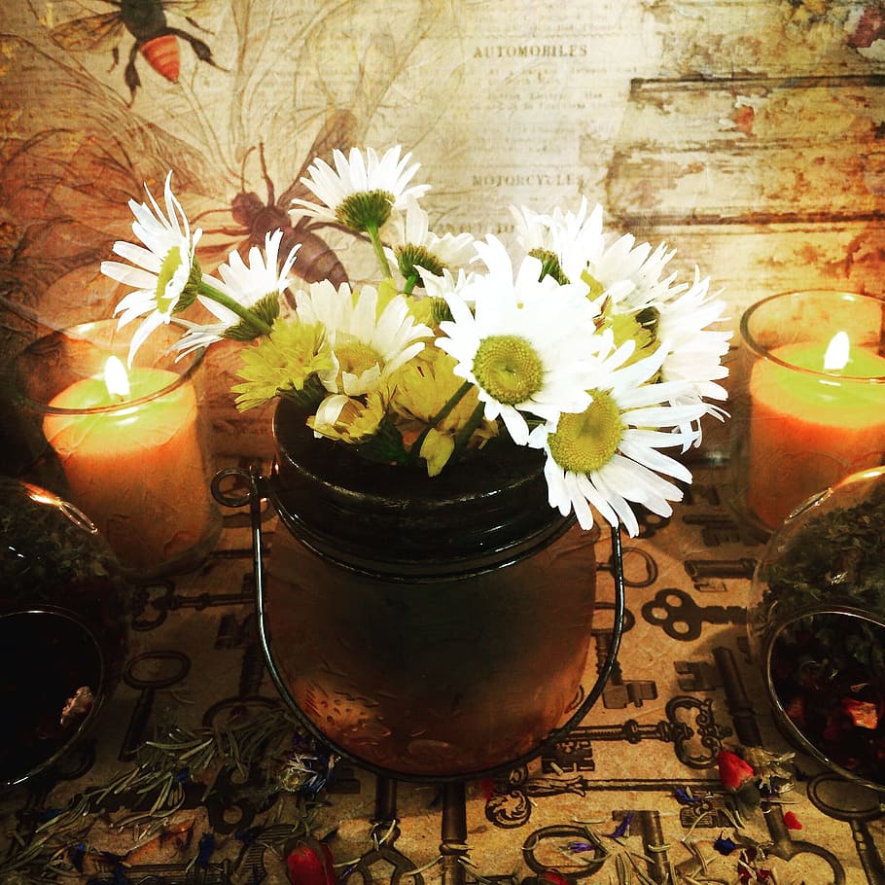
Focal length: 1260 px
the glass candle holder at [123, 442] estimated length: 91 mm
length estimate for the clear glass rim at [122, 407]: 60 mm
Euclidean distance the glass candle holder at [123, 442] to the metal pot handle at [262, 493]: 84 mm
